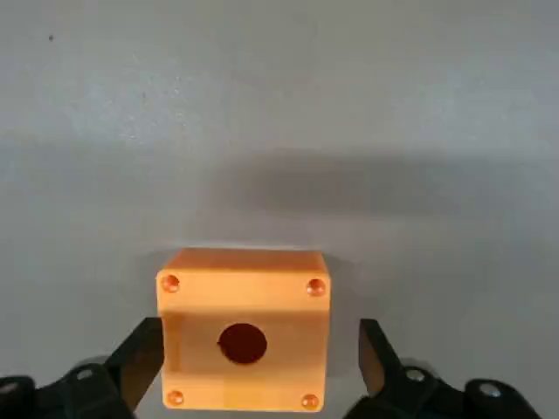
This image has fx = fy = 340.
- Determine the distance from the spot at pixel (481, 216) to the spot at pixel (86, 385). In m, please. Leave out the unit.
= 0.184
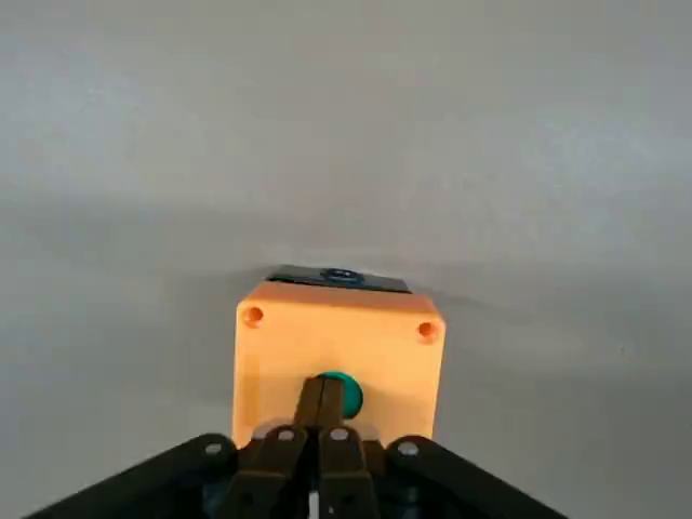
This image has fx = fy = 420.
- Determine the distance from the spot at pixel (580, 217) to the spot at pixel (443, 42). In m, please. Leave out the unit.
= 0.115
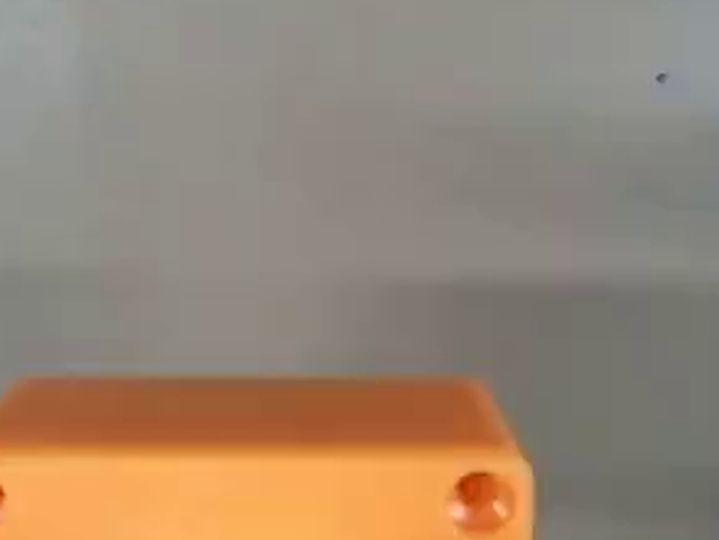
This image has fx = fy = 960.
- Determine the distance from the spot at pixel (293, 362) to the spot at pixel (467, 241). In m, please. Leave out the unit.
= 0.070
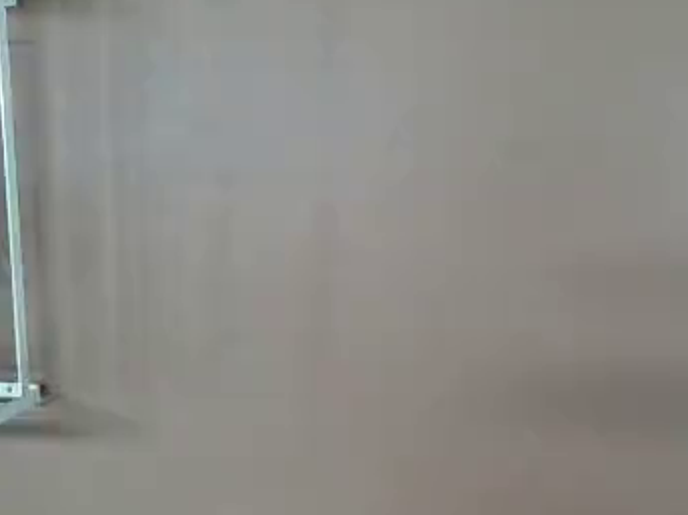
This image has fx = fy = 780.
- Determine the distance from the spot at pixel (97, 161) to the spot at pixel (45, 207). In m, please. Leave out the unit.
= 0.056
